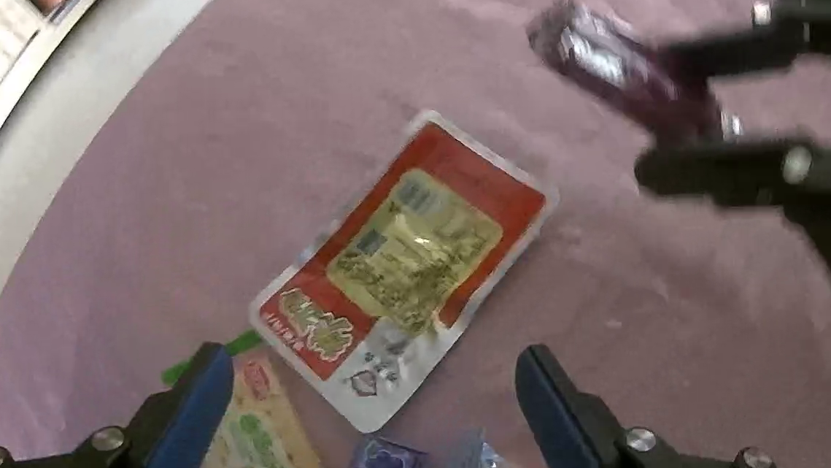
d(the dark purple snack packet at column 577, row 42, the red packet at column 374, row 306):
14.0 cm
width across the red packet at column 374, row 306:
7.8 cm
estimated depth of the red packet at column 374, row 306:
20.4 cm
approx. length of the red packet at column 374, row 306:
14.3 cm
